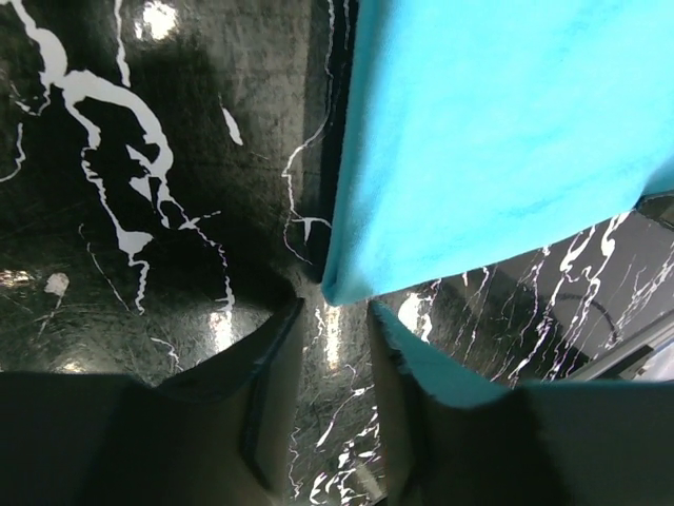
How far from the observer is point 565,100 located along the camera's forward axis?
0.493 ft

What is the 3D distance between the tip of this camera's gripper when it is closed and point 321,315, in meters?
0.014

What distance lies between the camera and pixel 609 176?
0.655 feet

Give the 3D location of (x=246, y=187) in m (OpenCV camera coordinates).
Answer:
(-0.026, -0.020, 0.116)

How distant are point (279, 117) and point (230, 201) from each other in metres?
0.027

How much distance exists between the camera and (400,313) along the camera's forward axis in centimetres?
19.0

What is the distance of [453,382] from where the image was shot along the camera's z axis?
3.03 inches

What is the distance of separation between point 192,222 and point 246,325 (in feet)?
0.151

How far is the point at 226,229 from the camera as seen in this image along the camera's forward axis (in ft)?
0.393

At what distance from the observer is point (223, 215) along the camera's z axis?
0.117 metres

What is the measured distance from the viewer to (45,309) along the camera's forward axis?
0.343ft

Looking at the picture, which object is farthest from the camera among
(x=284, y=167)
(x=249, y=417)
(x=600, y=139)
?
(x=600, y=139)

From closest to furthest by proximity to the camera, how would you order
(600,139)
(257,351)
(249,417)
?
(249,417) → (257,351) → (600,139)

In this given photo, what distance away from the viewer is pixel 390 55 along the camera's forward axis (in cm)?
10.5

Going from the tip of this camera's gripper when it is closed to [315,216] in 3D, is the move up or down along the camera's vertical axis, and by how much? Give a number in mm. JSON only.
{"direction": "up", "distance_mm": 32}

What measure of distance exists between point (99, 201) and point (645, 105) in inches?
8.52

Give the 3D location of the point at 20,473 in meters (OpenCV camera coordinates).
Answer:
(-0.023, 0.016, 0.029)

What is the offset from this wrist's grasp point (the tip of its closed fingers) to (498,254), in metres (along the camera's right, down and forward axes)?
(0.075, -0.020, 0.037)

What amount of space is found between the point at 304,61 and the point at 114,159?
0.173 ft

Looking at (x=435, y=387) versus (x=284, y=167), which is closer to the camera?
(x=435, y=387)

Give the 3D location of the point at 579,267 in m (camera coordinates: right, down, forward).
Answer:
(0.161, 0.007, 0.272)

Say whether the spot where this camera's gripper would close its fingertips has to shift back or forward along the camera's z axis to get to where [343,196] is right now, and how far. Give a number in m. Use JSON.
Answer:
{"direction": "back", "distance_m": 0.021}

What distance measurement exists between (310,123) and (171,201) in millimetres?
43

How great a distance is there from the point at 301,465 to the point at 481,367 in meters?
0.134

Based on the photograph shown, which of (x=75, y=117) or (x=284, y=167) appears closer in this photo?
(x=75, y=117)

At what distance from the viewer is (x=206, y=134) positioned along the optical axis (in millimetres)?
102

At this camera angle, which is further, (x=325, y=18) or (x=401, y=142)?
(x=401, y=142)
